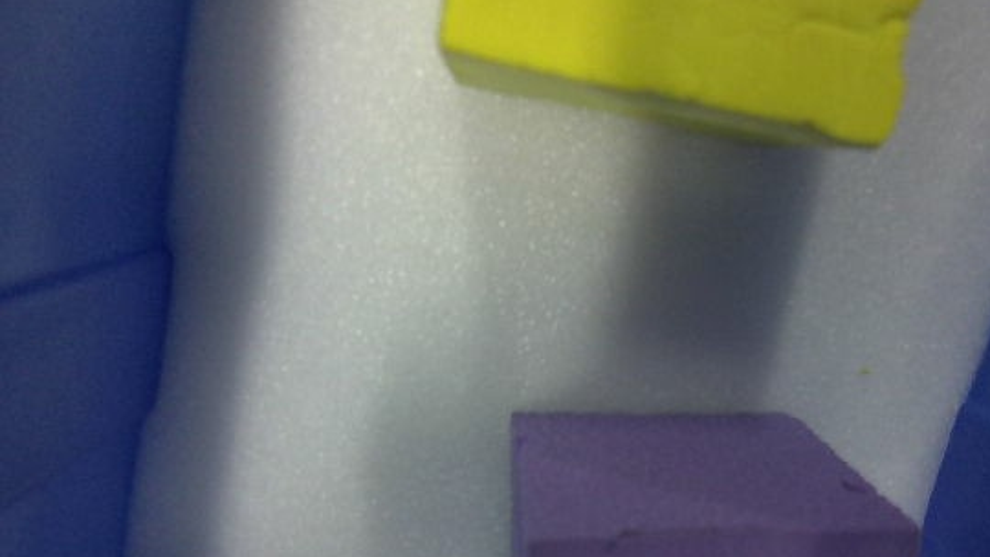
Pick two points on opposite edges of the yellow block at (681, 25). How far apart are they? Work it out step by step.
Real size ≈ 6.0 cm
Edge pixels: (440, 25), (908, 25)
Apparent size = 908 - 440 = 468 px
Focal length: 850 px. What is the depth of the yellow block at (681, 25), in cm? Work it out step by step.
Distance from the camera = focal length · real size / apparent size = 850 · 6.0 / 468 = 10.9 cm
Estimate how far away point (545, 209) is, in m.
0.170
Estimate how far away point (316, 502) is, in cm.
17.7
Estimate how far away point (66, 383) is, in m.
0.135
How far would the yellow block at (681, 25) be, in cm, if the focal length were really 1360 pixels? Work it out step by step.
Distance from the camera = focal length · real size / apparent size = 1360 · 6.0 / 468 = 17.4 cm
